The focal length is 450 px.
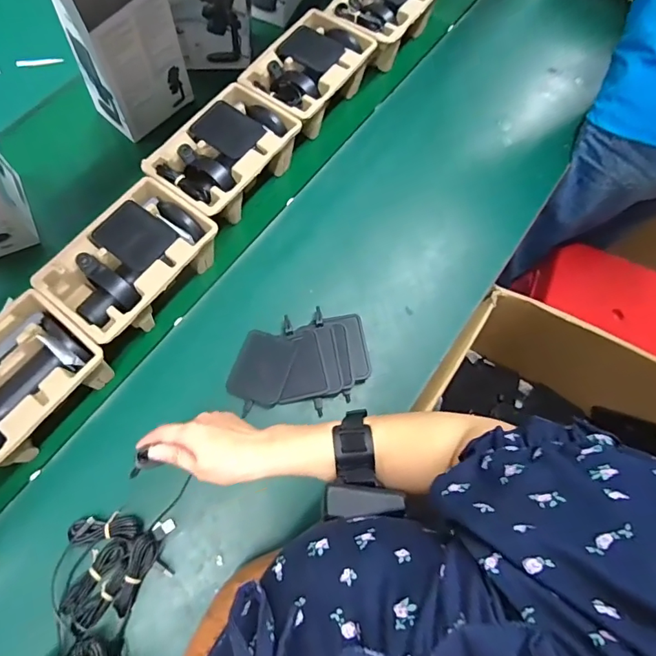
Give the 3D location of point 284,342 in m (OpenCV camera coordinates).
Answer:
(-0.068, 0.018, 0.661)

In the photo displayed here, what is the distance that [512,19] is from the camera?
3.262ft

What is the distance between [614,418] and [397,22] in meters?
0.789

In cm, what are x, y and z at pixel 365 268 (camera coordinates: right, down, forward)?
(5.6, -10.0, 74.1)

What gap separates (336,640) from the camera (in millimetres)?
236

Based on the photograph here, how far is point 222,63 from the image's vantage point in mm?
835

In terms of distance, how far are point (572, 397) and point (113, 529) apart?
2.857 ft

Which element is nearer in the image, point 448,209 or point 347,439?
point 347,439

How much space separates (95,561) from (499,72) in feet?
3.562

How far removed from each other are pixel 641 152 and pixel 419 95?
382 millimetres

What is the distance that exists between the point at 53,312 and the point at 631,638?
0.605 metres

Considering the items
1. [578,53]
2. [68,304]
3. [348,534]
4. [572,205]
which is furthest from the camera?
[578,53]

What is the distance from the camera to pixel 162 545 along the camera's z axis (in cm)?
56.7

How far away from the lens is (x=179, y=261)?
59.1cm

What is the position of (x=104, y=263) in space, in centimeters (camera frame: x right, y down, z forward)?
(-31.2, -9.1, 58.9)

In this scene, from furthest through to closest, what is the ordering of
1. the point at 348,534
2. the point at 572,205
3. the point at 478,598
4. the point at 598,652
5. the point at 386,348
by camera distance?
the point at 572,205
the point at 386,348
the point at 348,534
the point at 478,598
the point at 598,652

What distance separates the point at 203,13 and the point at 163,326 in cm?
56.5

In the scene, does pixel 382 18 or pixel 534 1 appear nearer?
pixel 382 18

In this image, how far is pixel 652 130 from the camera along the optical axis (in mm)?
761

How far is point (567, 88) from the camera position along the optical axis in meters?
0.961

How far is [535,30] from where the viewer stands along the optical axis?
1.011 meters

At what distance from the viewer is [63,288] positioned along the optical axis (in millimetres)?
588

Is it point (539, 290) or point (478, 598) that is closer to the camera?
point (478, 598)
